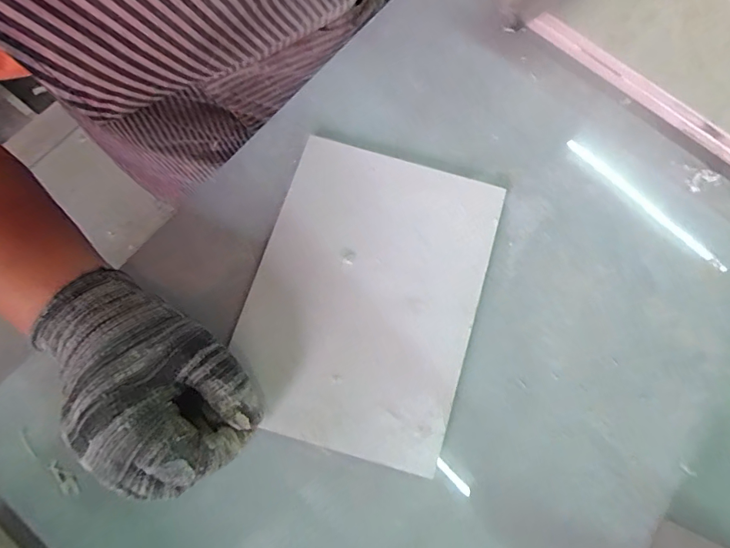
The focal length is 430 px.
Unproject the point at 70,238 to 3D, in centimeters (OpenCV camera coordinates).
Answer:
(-18.6, -2.2, 29.2)

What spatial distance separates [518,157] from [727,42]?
17.4cm

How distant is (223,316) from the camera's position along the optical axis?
0.973 ft

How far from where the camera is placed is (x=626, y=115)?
32.8 cm

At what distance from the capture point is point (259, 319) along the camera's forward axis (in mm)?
298

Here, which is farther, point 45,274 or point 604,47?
point 604,47

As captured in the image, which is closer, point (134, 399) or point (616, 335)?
point (134, 399)

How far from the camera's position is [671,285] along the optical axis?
29.3 cm

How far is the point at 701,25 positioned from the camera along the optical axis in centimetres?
30.5

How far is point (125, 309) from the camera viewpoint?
0.834ft

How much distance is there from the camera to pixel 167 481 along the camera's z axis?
22.8 cm

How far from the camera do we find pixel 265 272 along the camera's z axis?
306mm

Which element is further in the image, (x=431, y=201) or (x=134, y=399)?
(x=431, y=201)

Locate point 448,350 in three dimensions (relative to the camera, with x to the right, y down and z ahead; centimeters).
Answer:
(5.6, 5.1, 28.5)

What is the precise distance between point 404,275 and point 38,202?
244mm

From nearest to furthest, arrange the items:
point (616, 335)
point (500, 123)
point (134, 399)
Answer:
1. point (134, 399)
2. point (616, 335)
3. point (500, 123)

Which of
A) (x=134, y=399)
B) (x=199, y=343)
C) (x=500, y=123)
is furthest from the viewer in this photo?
(x=500, y=123)

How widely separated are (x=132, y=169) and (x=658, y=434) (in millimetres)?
585

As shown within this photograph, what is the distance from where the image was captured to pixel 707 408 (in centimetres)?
27.5

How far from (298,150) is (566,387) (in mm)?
256

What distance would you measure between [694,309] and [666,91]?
15.5 cm

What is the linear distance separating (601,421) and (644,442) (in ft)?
0.099

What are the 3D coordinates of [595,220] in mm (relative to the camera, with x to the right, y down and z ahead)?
(170, -40, 308)
